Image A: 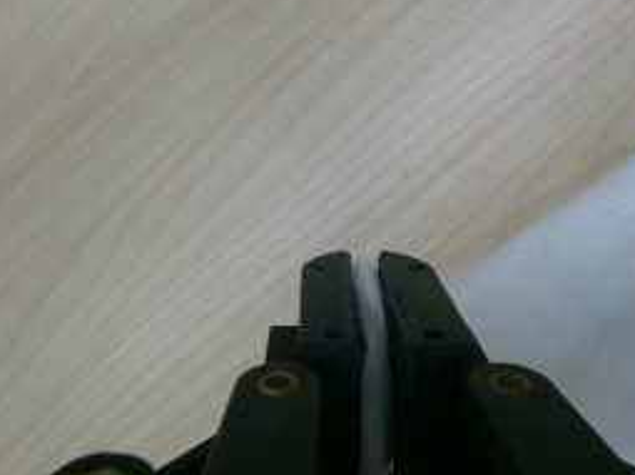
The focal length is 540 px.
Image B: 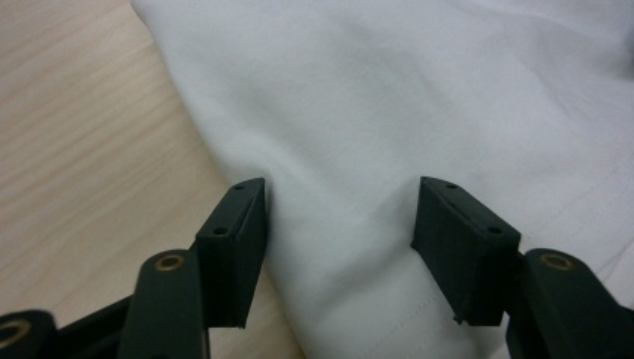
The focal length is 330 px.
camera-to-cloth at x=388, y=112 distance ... 4in
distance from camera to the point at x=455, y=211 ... 3in
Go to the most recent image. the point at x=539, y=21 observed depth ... 5in
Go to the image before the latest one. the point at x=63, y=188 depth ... 10in
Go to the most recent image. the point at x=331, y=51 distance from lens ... 5in
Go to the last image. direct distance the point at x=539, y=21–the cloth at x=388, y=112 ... 3in
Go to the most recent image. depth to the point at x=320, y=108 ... 4in
